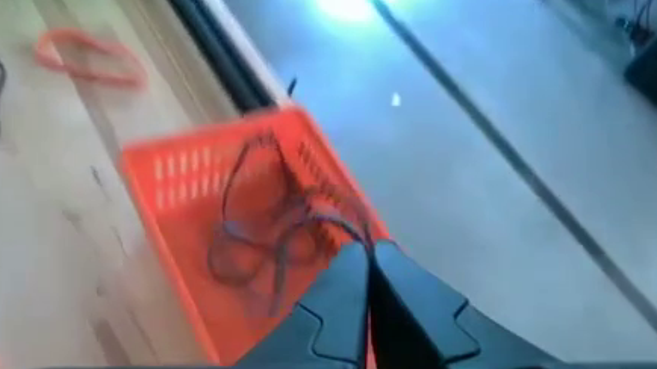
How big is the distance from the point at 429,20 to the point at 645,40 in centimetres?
131.9

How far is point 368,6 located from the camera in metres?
2.019

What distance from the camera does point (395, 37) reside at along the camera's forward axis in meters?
1.954

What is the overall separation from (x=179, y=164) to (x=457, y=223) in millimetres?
1331

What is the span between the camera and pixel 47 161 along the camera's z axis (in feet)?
0.953

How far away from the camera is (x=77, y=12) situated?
362 mm

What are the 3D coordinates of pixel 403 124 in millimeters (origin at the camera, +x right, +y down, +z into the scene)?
(256, -205, 1674)

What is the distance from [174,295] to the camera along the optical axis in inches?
10.62

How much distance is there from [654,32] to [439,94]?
61.62 inches

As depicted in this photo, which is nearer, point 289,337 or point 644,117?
point 289,337

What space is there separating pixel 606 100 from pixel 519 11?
23.78 inches

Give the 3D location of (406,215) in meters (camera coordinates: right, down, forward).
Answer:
(0.231, 0.092, 1.458)

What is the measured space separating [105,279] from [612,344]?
5.115 feet

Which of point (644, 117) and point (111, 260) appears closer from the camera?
point (111, 260)

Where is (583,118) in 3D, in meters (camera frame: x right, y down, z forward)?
(1.063, -0.275, 2.034)

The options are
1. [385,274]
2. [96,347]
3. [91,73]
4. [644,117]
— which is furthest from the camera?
[644,117]

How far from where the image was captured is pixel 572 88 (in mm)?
2133

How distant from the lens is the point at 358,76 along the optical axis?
5.731 ft

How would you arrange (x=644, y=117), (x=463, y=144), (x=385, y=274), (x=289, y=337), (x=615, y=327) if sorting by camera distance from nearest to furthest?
(x=289, y=337) → (x=385, y=274) → (x=615, y=327) → (x=463, y=144) → (x=644, y=117)

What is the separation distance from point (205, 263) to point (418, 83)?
1653 millimetres

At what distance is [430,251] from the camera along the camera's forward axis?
1410mm

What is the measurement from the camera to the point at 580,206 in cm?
171.8

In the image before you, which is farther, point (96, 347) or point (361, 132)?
point (361, 132)
